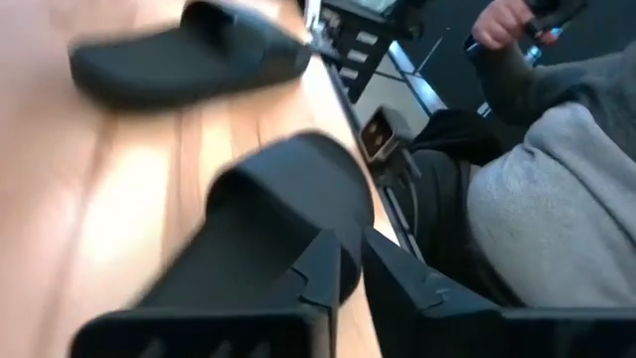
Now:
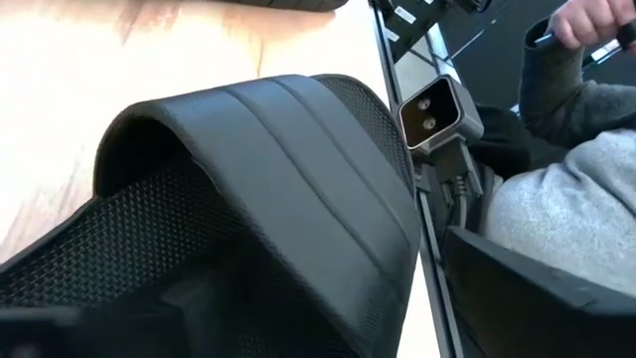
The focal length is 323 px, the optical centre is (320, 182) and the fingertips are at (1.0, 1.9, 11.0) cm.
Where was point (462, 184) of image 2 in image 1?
[407, 174]
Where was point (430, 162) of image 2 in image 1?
[387, 166]
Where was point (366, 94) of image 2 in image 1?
[327, 140]
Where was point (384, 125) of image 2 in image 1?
[342, 155]
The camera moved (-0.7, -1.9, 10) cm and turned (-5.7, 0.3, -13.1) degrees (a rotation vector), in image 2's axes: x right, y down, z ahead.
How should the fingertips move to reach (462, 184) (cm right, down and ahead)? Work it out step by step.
Same point in image 1: (407, 174)
Lens distortion: small
Corrected for the turn = (407, 174) rotated by (5.7, -0.3, 13.1) degrees = (409, 162)
Disparity in x = 409 - 462 = -53 px
Pixels from centre = 409 - 320 = 89 px
Depth = (focal length * move right - pixels from centre * move ahead) / disparity = (323 * (-0.7) - 89 * 10) / (-53) = (-226.1 - 890) / (-53) = -1116.1 / (-53) = 21.1 cm
Right of the camera = (x - centre x) * depth / focal length = (462 - 320) * 21.1 / 323 = 9.3 cm
Down from the camera = (y - centre y) * depth / focal length = (184 - 182) * 21.1 / 323 = 0.1 cm
Offset = (right, down, depth) - fingertips = (9.3, 0.1, 21.1) - (1.0, 1.9, 11.0) = (8.3, -1.8, 10.1) cm
Between the fingers? no
